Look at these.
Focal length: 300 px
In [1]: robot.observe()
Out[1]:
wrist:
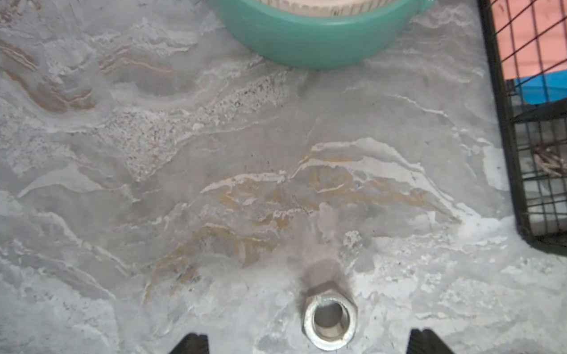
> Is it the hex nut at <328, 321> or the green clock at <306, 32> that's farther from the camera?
My answer is the hex nut.
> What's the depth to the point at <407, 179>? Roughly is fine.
That's 0.15 metres.
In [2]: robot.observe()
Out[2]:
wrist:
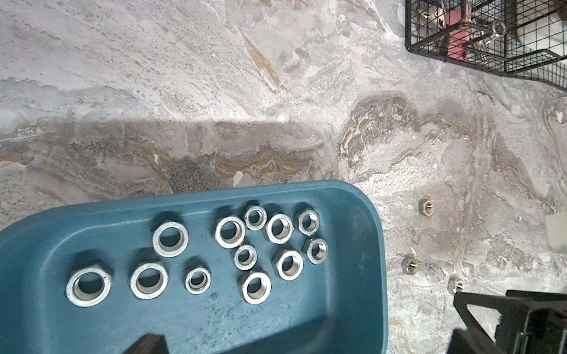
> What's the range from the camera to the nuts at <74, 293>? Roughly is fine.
Estimated at 0.20 metres.
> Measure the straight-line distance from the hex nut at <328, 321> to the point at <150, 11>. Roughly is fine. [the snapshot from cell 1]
They're about 0.17 metres apart.
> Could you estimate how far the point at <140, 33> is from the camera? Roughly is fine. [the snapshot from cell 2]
It's about 0.22 metres away.
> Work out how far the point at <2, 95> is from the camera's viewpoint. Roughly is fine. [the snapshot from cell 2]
Looks like 0.20 metres.
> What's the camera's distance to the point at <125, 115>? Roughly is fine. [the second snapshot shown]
Somewhere near 0.22 metres.
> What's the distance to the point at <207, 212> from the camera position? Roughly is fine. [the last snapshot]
The camera is 0.24 metres from the point at <207, 212>.
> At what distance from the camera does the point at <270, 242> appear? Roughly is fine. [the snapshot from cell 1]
Approximately 0.15 metres.
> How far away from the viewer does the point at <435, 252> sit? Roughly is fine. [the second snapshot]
It's about 0.34 metres away.
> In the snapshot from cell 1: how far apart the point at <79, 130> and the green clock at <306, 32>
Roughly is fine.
Around 0.12 metres, point to point.
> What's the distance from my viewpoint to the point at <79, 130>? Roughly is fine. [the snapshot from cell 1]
0.15 metres from the camera.
